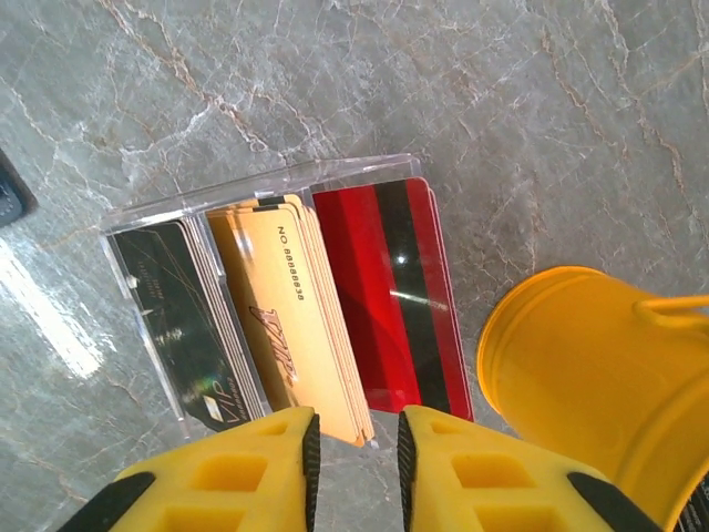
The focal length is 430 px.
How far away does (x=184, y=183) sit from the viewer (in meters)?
0.177

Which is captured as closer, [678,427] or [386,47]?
[678,427]

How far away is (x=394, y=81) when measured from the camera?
18.1 centimetres

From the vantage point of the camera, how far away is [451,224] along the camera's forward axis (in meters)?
0.202

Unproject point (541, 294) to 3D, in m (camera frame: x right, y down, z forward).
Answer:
(0.085, 0.015, 0.200)

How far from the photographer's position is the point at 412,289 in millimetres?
138

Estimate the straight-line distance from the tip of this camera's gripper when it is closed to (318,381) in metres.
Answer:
0.058

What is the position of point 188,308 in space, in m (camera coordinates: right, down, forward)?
(-0.058, 0.016, 0.146)

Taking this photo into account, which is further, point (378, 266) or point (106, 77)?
point (106, 77)

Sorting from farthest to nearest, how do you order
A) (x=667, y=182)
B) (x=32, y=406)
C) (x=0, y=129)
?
1. (x=667, y=182)
2. (x=32, y=406)
3. (x=0, y=129)

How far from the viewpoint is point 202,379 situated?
161 mm

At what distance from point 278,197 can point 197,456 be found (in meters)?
0.080

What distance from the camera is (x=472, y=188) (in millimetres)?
199

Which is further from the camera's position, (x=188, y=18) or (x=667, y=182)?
(x=667, y=182)

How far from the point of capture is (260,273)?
0.145 meters

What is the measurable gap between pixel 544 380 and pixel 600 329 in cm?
2.9

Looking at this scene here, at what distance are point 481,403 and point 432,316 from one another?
11.6cm

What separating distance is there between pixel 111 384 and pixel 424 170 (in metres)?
0.170

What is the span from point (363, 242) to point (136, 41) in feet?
0.380

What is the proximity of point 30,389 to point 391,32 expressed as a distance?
0.216m

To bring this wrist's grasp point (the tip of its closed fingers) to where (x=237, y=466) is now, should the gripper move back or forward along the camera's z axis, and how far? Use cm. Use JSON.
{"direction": "back", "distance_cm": 2.3}

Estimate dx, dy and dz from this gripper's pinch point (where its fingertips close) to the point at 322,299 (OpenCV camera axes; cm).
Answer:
(-1.2, -2.3, 4.4)

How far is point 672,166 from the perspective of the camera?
215 mm

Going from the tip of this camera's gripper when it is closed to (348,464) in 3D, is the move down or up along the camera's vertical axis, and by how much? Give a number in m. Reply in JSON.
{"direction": "down", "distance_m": 0.071}

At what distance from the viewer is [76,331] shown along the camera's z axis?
18.4 centimetres

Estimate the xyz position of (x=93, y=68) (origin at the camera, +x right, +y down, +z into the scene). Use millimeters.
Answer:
(-100, -73, 161)

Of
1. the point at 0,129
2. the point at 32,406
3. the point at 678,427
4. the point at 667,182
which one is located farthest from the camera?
the point at 667,182
